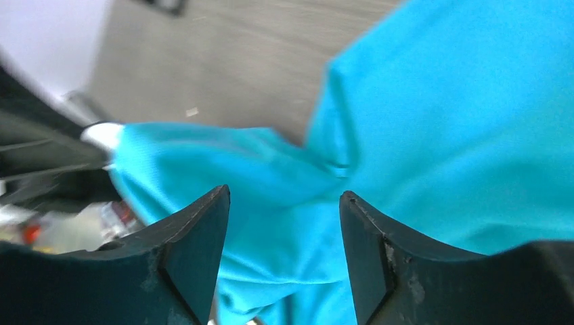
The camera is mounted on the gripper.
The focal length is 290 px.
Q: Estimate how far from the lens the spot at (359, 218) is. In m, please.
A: 0.108 m, roughly.
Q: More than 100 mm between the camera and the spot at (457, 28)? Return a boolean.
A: true
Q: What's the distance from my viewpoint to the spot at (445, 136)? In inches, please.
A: Roughly 8.9 in from the viewpoint.
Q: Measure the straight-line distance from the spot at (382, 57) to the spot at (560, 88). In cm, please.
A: The distance is about 12.5 cm.
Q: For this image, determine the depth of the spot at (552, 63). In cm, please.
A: Roughly 19.3 cm.
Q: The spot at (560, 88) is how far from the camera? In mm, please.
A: It's 190 mm away.
